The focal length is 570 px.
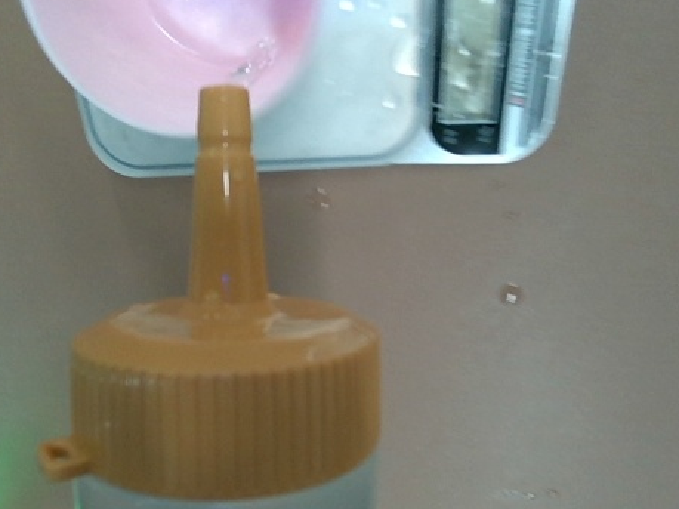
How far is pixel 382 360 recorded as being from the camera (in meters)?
0.33

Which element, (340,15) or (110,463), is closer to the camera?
(110,463)

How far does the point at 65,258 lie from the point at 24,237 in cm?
2.5

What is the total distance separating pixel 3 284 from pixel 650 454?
403 millimetres

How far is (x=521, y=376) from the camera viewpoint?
335mm

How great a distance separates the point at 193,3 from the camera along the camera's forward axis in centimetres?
20.4

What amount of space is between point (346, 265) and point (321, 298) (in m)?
0.03

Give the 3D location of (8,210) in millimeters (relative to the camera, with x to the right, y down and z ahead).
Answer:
(-183, -24, 301)

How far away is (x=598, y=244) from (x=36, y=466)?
0.40 meters

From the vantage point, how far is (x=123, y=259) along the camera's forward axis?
0.31 m

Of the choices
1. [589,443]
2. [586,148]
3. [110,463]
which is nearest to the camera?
[110,463]

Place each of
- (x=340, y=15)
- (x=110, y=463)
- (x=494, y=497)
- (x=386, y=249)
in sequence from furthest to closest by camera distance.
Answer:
(x=494, y=497), (x=386, y=249), (x=340, y=15), (x=110, y=463)

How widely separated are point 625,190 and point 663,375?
0.12 meters

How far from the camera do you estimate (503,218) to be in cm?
29.1

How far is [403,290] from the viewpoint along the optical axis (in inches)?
12.31

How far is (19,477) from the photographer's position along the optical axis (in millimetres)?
402

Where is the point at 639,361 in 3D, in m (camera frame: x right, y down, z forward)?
(0.165, 0.059, 0.326)

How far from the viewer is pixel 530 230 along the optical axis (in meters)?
0.29

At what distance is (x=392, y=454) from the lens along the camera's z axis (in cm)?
36.9

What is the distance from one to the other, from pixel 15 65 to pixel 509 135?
0.23m

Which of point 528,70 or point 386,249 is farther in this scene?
point 386,249

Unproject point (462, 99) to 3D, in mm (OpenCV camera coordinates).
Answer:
(51, -64, 246)

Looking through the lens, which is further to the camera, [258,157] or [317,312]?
[317,312]
